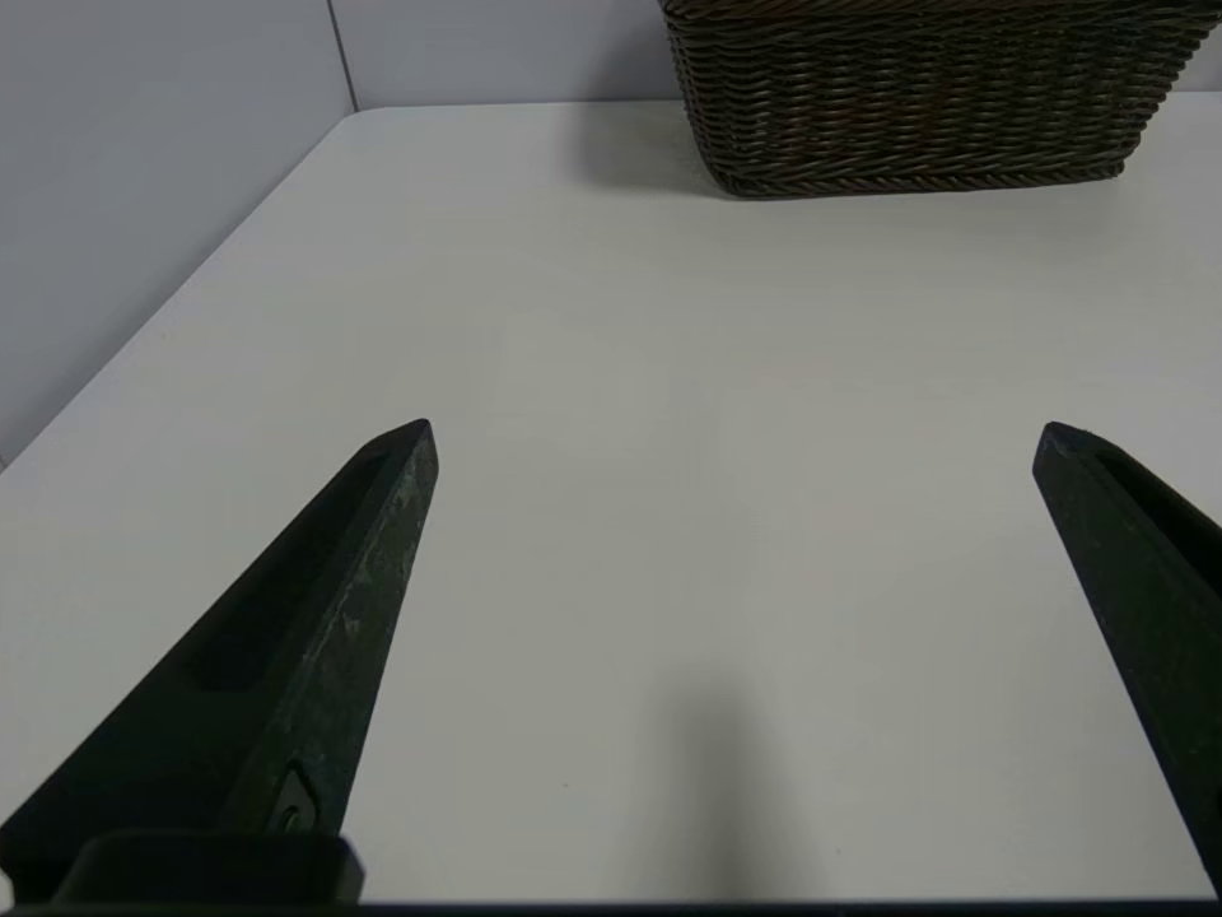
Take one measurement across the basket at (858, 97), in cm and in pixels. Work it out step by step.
Real span ~ 25.0 cm
Edges: (685, 98), (1162, 98)
Span in pixels = 1162 - 685 = 477 px
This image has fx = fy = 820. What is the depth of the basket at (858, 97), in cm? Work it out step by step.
Depth = focal length * real span / span in pixels = 820 * 25.0 / 477 = 43.0 cm
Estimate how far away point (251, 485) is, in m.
0.285
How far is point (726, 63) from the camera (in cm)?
39.7
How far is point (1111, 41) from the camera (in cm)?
39.8
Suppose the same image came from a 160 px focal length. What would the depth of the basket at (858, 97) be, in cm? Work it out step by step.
Depth = focal length * real span / span in pixels = 160 * 25.0 / 477 = 8.4 cm
